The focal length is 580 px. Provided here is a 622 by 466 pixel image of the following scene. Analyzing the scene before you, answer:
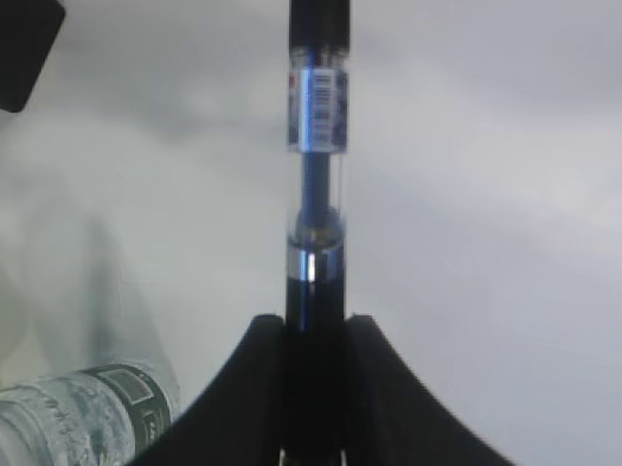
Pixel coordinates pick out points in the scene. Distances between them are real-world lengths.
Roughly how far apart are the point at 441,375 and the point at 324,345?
0.230 metres

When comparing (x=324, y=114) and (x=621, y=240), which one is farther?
(x=621, y=240)

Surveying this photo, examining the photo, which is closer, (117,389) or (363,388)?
(363,388)

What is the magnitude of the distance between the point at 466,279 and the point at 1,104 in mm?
286

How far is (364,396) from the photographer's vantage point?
3.61 inches

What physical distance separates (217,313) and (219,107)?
12.2 centimetres

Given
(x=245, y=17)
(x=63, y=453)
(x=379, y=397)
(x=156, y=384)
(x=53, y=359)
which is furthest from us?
(x=245, y=17)

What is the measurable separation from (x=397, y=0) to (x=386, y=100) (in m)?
0.064

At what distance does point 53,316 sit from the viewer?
335 mm

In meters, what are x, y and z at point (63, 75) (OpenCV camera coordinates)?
(-0.153, -0.098, 0.356)

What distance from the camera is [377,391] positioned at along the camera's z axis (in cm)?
8.8

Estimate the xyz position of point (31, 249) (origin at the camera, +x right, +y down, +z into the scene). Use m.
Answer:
(-0.163, 0.010, 0.341)

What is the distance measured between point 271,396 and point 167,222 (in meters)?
0.260

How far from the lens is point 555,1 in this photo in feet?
1.132

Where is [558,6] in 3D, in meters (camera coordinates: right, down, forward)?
(0.147, -0.134, 0.344)

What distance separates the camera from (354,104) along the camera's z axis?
342 millimetres

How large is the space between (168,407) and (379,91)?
21.0cm

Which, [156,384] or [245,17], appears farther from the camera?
[245,17]

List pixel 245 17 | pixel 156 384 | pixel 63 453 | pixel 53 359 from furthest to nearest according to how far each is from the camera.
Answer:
pixel 245 17
pixel 53 359
pixel 156 384
pixel 63 453

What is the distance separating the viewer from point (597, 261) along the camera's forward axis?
32.2cm

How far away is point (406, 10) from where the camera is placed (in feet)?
1.148

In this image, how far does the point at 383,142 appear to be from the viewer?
338 millimetres

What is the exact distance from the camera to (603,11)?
0.342 m
